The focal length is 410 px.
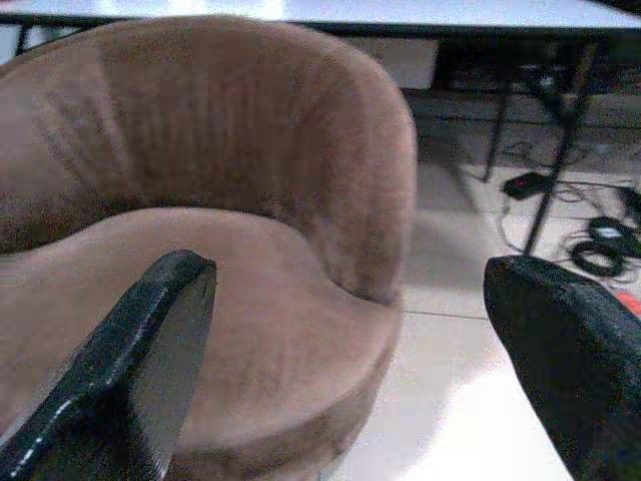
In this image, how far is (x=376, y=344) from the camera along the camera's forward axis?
62.1 cm

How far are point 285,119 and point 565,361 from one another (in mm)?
740

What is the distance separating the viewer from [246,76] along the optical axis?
0.779 metres

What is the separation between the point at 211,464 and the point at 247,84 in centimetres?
64.3

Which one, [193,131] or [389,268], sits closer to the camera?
[389,268]

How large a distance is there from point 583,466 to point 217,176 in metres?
0.825

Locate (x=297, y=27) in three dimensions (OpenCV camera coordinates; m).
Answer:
(-0.048, -0.406, 0.784)

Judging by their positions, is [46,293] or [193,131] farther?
[193,131]

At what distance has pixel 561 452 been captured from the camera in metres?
0.076

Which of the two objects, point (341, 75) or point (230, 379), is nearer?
point (230, 379)

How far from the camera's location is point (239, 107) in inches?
31.07

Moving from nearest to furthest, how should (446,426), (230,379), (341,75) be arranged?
(230,379)
(341,75)
(446,426)

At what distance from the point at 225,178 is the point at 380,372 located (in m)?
0.487

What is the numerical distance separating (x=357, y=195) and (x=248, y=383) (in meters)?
0.314

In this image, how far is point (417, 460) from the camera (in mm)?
831

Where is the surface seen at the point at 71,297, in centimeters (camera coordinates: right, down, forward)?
(-40.0, 9.7, 64.1)

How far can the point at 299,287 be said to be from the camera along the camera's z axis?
698mm

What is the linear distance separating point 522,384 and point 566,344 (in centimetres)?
2.2

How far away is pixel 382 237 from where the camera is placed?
598mm

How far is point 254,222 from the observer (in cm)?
84.7

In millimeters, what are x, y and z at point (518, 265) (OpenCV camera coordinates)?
(44, 6, 90)

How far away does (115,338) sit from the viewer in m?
0.063

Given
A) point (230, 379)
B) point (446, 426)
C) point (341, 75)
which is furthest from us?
point (446, 426)
